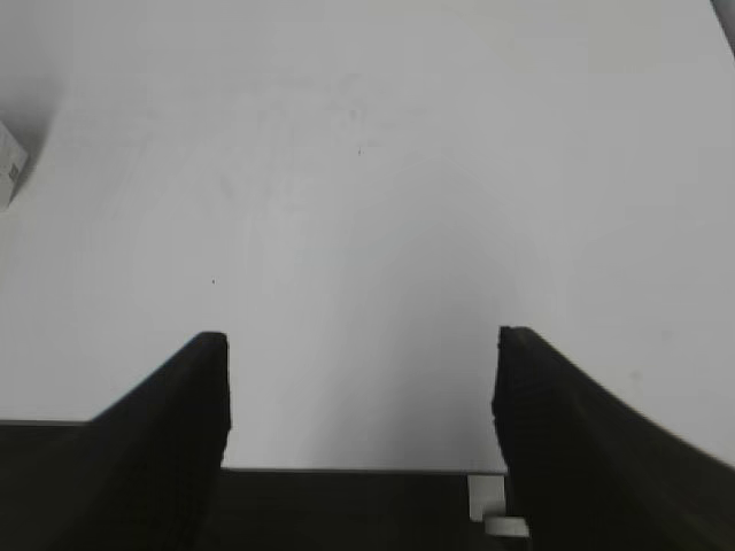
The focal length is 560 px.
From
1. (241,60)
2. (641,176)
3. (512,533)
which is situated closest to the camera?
(512,533)

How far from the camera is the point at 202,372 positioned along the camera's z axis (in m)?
0.10

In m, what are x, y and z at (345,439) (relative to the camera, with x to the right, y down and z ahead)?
(-0.015, 0.107, 0.328)

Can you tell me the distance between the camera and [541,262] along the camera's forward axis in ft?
1.25

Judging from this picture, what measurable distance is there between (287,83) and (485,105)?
0.16 metres

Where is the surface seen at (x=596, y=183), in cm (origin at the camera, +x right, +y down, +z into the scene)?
(16.5, -5.2, 41.2)

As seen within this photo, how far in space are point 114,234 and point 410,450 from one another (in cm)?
24.3

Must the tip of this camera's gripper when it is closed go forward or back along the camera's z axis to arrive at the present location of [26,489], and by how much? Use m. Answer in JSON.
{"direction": "back", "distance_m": 0.054}

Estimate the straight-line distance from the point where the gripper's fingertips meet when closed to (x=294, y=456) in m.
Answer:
0.23

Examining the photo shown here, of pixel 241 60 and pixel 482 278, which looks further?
pixel 241 60

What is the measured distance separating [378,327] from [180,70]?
0.27m

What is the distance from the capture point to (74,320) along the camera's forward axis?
1.176ft

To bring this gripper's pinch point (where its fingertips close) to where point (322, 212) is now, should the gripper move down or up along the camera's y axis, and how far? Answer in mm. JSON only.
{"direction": "up", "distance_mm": 55}

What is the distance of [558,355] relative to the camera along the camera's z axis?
4.13 inches

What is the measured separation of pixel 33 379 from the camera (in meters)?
0.34

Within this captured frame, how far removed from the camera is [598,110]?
44.4 cm

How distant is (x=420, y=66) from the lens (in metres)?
0.46

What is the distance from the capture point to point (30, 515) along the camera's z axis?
61 mm

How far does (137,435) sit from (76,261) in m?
0.34

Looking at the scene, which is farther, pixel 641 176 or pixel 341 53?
pixel 341 53

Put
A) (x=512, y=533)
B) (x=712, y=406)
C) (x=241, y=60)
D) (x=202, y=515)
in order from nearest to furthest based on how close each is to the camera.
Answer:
(x=202, y=515), (x=512, y=533), (x=712, y=406), (x=241, y=60)

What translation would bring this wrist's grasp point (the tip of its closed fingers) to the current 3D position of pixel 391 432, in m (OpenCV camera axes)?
(0.013, 0.078, 0.209)

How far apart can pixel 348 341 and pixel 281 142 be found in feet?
0.54

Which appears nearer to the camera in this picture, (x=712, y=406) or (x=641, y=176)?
(x=712, y=406)

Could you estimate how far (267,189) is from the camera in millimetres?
406

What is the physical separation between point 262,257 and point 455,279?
5.14 inches

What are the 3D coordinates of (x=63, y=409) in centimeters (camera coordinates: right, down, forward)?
(-18.0, 9.1, 33.3)
